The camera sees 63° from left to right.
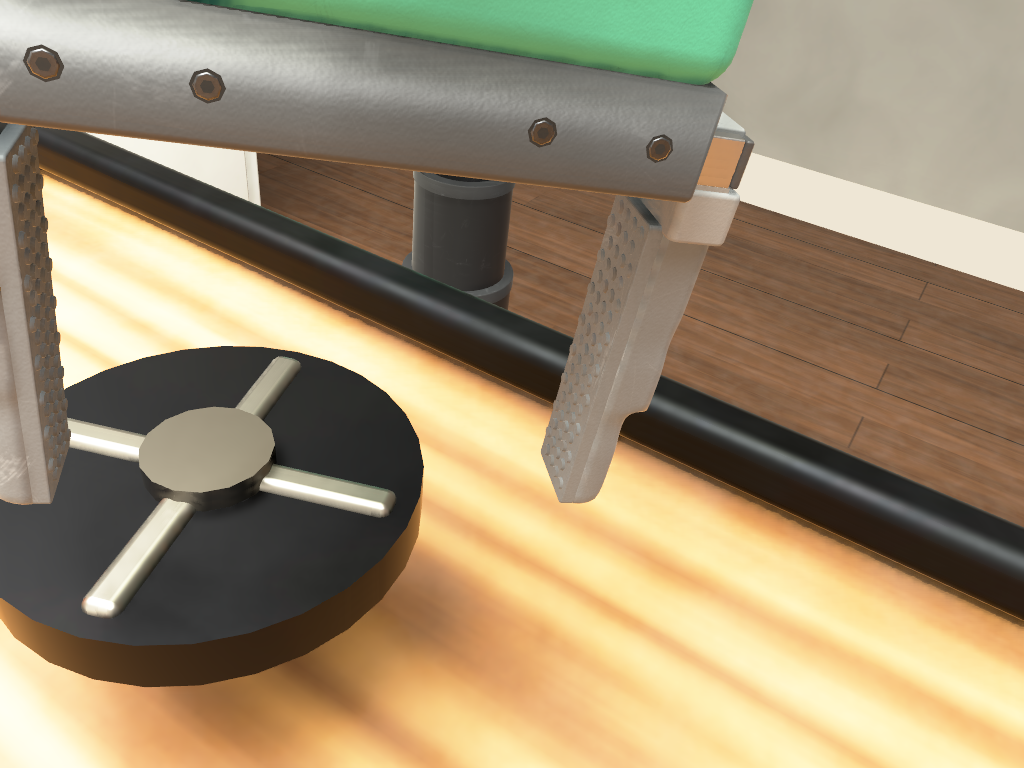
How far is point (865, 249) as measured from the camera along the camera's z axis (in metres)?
2.699

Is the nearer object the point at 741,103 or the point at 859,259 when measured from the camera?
the point at 859,259

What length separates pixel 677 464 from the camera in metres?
0.384

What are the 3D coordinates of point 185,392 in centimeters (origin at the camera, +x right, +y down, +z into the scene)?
(-10.2, 0.3, 26.1)

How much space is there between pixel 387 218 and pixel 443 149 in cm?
247.6

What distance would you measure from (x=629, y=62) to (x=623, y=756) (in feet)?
0.716

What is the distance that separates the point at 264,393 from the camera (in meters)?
0.260

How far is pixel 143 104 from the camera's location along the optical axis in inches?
4.65

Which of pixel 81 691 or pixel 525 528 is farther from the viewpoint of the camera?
pixel 525 528

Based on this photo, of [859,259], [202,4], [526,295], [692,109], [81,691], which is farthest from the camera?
[859,259]

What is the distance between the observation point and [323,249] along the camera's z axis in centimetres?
45.2

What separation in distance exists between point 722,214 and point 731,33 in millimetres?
38

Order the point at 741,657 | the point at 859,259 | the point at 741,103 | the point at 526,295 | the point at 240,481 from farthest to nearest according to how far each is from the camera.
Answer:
1. the point at 741,103
2. the point at 859,259
3. the point at 526,295
4. the point at 741,657
5. the point at 240,481

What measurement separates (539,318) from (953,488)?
1.028 meters

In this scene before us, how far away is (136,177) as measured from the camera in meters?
0.505

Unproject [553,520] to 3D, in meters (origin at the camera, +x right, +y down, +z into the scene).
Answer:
(0.017, 0.057, 0.348)

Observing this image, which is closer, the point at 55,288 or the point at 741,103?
the point at 55,288

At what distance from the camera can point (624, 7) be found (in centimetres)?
12.4

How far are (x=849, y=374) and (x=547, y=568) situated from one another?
77.09 inches

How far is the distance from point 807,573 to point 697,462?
6.5cm

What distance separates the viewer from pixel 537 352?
39.7 cm

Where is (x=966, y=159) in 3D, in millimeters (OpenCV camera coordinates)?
(1594, -787, 2929)

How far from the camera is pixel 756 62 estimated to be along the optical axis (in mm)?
3155
